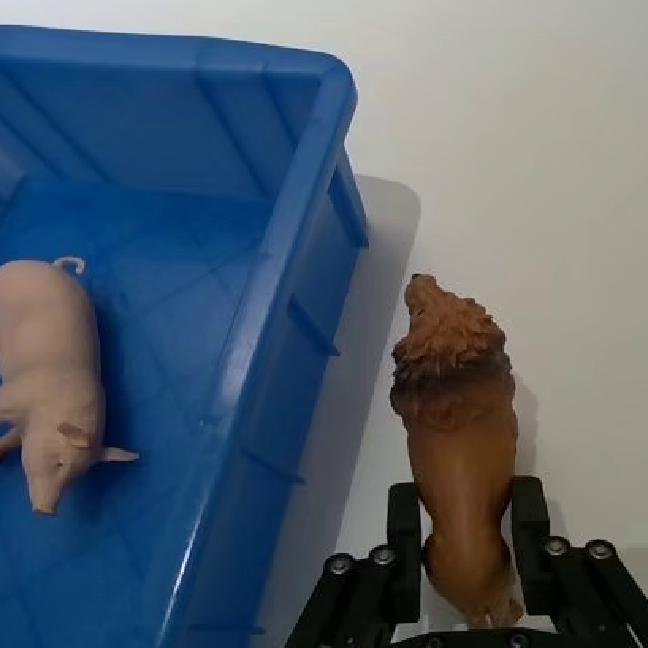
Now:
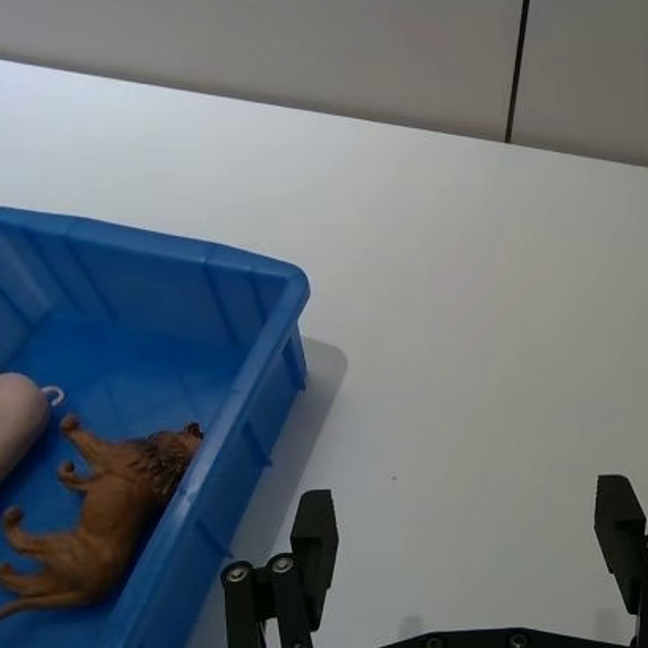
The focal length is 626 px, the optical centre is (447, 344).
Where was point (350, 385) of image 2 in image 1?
[428, 233]
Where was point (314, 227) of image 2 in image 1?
[347, 23]
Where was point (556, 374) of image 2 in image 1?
out of view
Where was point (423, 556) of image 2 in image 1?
[559, 457]
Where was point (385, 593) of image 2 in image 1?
hidden
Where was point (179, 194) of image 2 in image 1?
[164, 3]
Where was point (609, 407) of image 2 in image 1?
out of view
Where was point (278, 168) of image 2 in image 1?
out of view
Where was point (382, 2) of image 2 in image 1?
out of view
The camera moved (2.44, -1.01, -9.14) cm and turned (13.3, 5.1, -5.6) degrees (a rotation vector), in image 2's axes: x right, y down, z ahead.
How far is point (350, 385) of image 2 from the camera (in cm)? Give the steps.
Same point in image 1: (428, 233)
Lens distortion: small
With the camera's turn undone = (428, 233) rotated by (-13.3, -5.1, 5.6) degrees = (376, 375)
Shift in x = 376 − 350 = 26 px
Pixels from centre = 376 − 447 = -71 px
Depth = (focal length × move right − pixels from centre × move ahead) / shift = (626 × 2.44 − (-71) × (-9.14)) / 26 = (1527.44 − 648.94) / 26 = 878.5 / 26 = 33.8 cm
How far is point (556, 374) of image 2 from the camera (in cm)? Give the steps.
Same point in image 1: out of view, so can't triangulate
Estimated depth ≈ 35.1 cm
